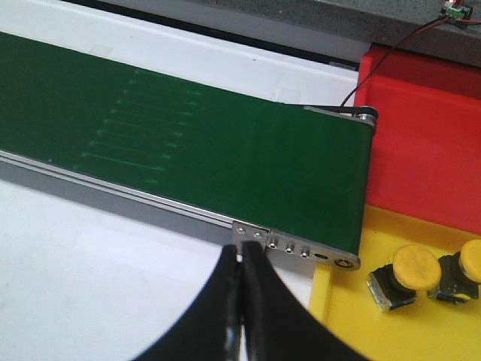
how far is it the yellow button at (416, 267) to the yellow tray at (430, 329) 0.089 metres
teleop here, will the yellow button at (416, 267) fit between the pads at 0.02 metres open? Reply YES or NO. NO
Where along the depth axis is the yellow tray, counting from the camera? 0.350 metres
